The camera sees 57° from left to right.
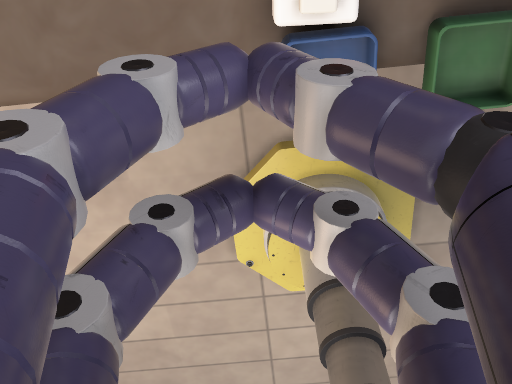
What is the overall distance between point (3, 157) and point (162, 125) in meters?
0.061

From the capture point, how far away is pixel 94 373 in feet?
0.423

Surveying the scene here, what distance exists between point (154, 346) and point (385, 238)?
5.974 ft

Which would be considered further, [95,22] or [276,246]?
[276,246]

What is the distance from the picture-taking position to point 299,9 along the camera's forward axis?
0.373 m

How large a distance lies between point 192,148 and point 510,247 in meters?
1.306

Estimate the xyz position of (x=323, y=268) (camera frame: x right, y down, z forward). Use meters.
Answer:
(0.028, 0.031, 0.193)

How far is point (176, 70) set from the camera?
0.154m

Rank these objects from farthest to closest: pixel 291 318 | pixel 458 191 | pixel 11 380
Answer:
pixel 291 318, pixel 458 191, pixel 11 380

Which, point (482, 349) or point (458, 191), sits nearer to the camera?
point (482, 349)

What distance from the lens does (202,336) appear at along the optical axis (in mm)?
1812

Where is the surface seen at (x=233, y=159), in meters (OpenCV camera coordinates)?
(-0.066, -0.095, 1.384)

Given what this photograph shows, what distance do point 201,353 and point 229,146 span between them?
93.4 centimetres

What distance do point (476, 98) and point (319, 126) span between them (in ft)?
1.182

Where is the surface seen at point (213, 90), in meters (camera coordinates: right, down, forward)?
(-0.015, -0.035, 0.164)

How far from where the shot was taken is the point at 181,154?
1.370m

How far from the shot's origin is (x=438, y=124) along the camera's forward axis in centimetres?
11.9

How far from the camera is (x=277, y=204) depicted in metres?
0.199

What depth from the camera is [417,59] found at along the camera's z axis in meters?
0.440

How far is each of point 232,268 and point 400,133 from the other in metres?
1.528

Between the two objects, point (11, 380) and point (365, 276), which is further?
point (365, 276)

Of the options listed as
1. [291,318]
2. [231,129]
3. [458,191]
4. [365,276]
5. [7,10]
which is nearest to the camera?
[458,191]

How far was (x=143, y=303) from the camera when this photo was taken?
6.38 inches
